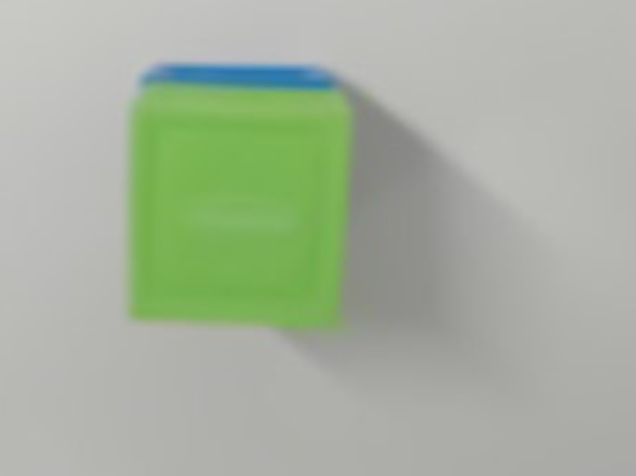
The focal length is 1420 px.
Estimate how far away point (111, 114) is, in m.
0.448
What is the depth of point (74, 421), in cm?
47.5
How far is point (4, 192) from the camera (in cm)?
45.4
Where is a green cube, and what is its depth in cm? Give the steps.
Location: (243, 147)
Opposite edges: (130, 193), (347, 198)
Size in the image = sqrt((347 - 130)^2 + (198 - 193)^2) = 217 px
True size ≈ 5.3 cm
Distance = focal length * true size / size in the image = 1420 * 5.3 / 217 = 34.7 cm
